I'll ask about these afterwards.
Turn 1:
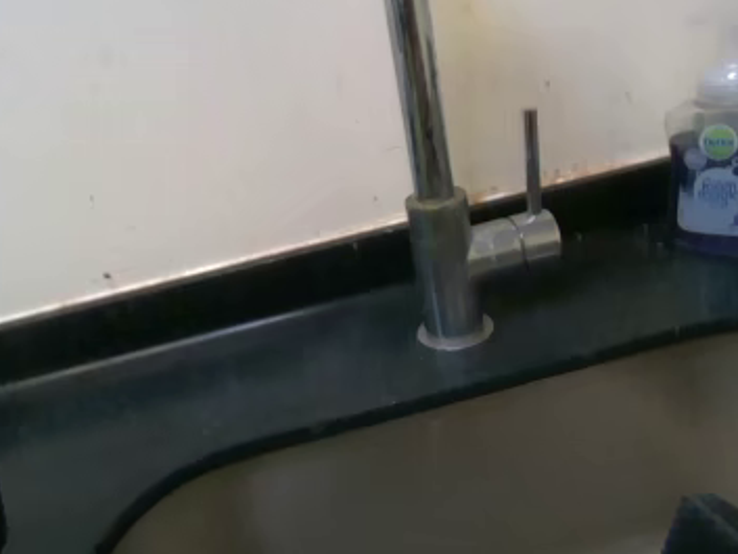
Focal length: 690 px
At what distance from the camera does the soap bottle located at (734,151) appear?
Its depth is about 45.8 centimetres.
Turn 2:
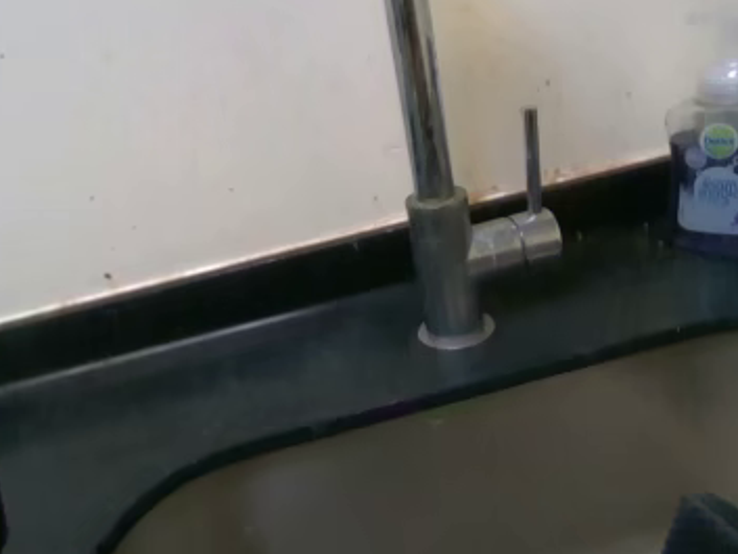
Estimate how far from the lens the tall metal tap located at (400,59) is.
38.7 centimetres, roughly.
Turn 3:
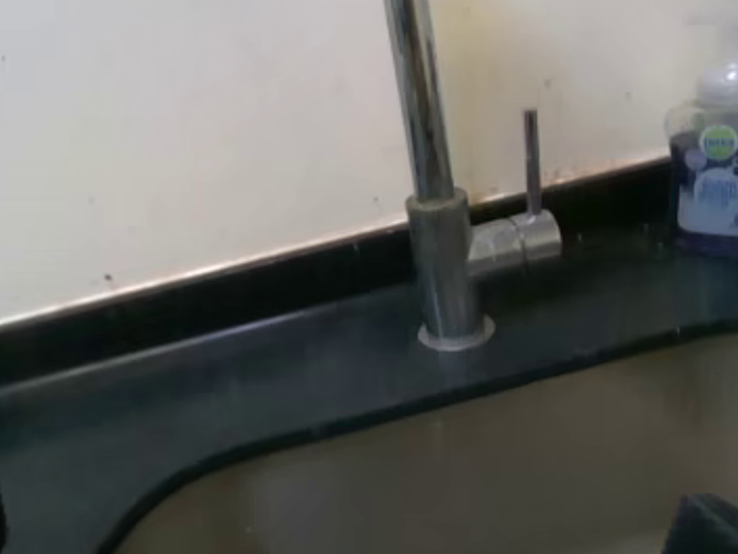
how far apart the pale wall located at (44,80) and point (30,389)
About 22.1 centimetres, straight-line.
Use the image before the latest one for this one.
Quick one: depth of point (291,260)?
Roughly 49.9 centimetres from the viewpoint.
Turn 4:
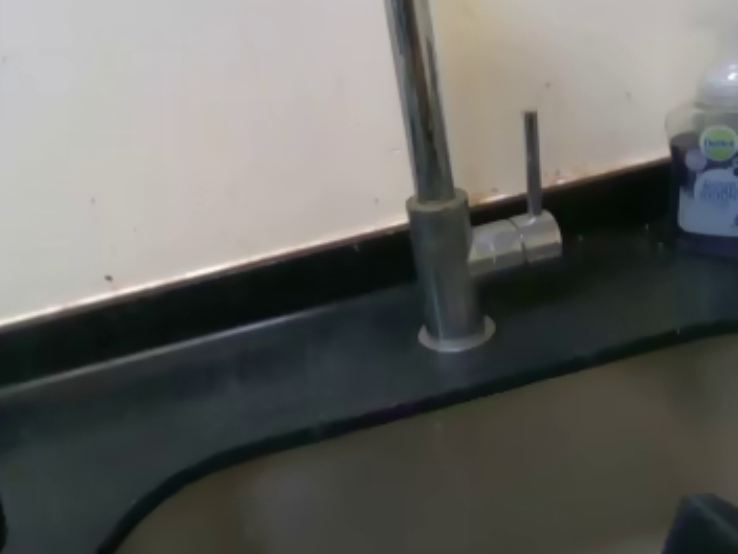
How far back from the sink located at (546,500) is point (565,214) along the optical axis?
The gap is 10.0 centimetres.
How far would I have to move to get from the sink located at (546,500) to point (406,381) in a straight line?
About 11.8 centimetres.
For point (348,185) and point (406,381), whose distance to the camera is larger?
Point (348,185) is more distant.
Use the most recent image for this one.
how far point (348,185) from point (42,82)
They're about 21.7 centimetres apart.
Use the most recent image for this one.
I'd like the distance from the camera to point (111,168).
Around 46.3 centimetres.
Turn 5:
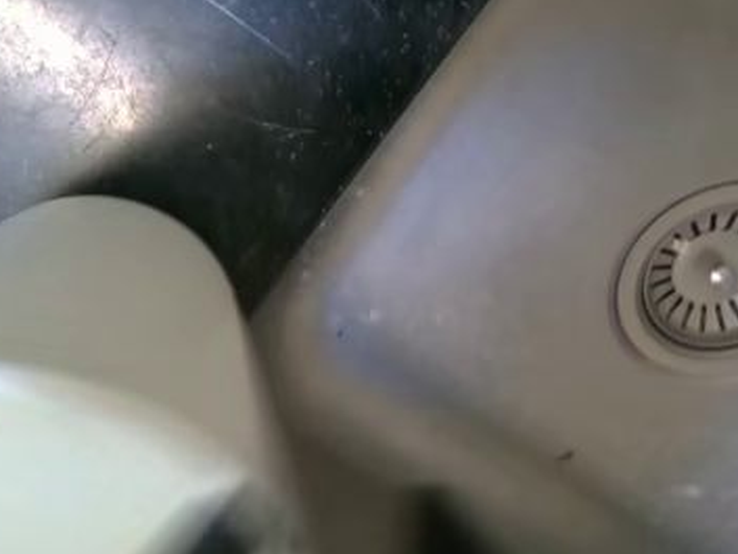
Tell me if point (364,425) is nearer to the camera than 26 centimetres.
Yes
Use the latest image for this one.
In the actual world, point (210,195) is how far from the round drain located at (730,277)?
It comes to 12.4 centimetres.
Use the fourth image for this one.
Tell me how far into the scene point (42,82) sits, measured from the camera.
Estimated at 43.5 centimetres.
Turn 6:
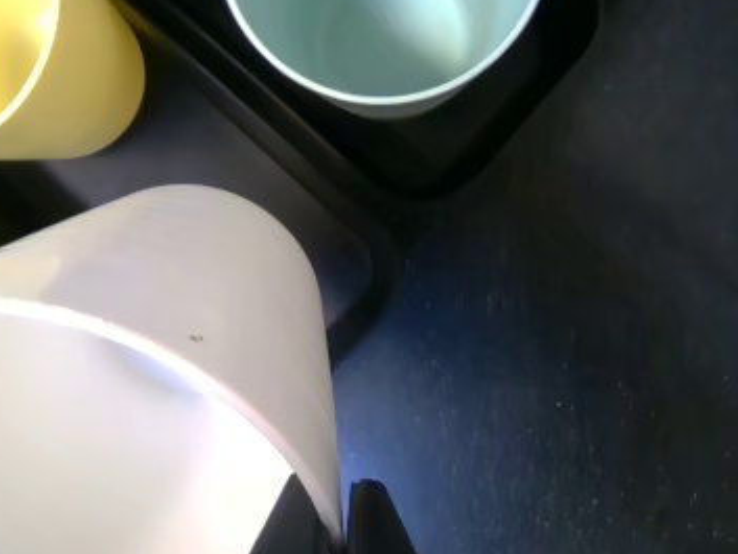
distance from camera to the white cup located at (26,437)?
12.0 centimetres.
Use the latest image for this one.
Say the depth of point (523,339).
The depth is 24.4 centimetres.
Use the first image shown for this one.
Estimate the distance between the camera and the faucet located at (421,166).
About 41.3 centimetres from the camera.
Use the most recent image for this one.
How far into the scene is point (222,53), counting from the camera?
About 24.1 centimetres.
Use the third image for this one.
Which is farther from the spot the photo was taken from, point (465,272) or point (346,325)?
I think point (346,325).
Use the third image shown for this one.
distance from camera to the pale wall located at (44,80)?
I'd say 43.5 centimetres.
